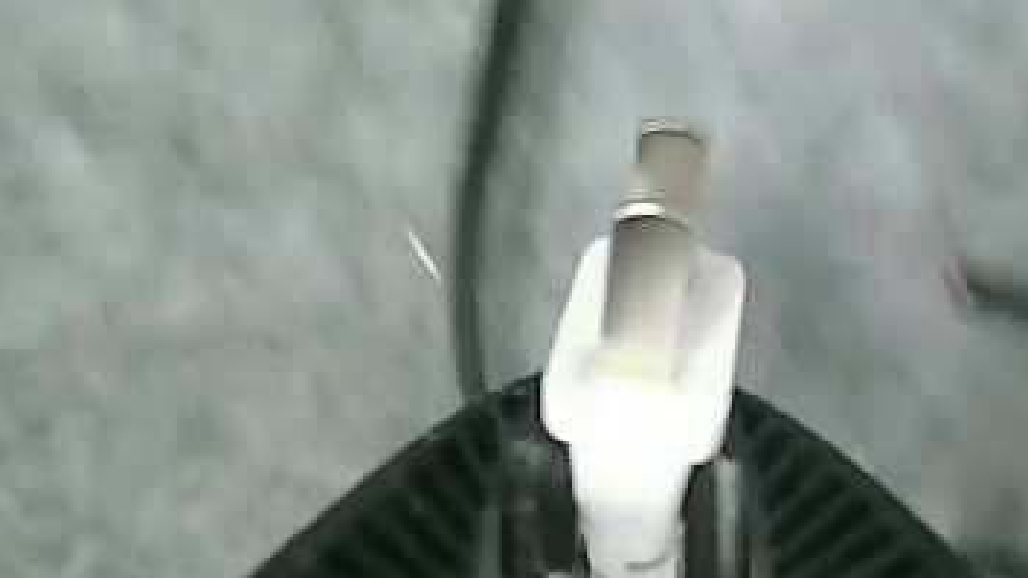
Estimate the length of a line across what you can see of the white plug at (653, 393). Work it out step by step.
True size: about 1.7 cm
Endpoints: (546, 367), (726, 412)
Apparent size = sqrt((726 - 546)^2 + (412 - 367)^2) = 186 px
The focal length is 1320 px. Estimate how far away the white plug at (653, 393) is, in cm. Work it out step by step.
Depth = focal length * true size / apparent size = 1320 * 1.7 / 186 = 12.1 cm
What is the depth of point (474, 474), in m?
0.11
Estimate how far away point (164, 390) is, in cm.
15.8
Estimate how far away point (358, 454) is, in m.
0.17
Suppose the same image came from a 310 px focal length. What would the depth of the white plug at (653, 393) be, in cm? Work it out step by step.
Depth = focal length * true size / apparent size = 310 * 1.7 / 186 = 2.8 cm
